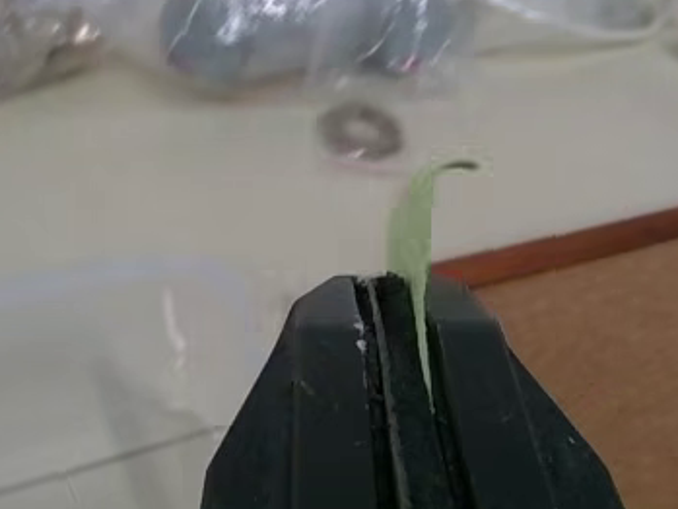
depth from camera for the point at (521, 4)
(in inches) Depth: 18.9 inches.
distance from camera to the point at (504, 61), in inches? Close to 19.6 inches.
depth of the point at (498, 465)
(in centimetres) I'd say 6.3 centimetres.
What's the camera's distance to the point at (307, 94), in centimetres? Roughly 43.2 centimetres from the viewpoint.
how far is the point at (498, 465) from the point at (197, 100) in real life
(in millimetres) About 379 millimetres apart.
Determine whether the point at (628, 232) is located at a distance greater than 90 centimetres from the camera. No.
